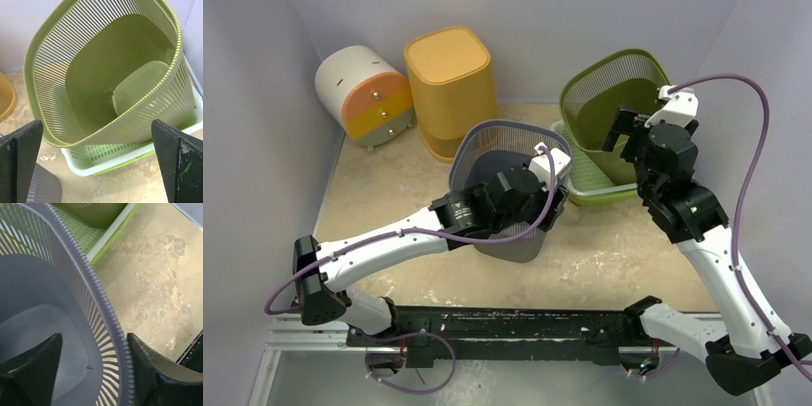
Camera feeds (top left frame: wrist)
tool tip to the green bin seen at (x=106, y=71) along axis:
29.4 centimeters.
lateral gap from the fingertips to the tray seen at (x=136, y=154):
Right: 8.2 centimeters.
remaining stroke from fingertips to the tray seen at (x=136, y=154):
8.0 centimeters.
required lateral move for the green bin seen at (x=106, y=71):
Right.
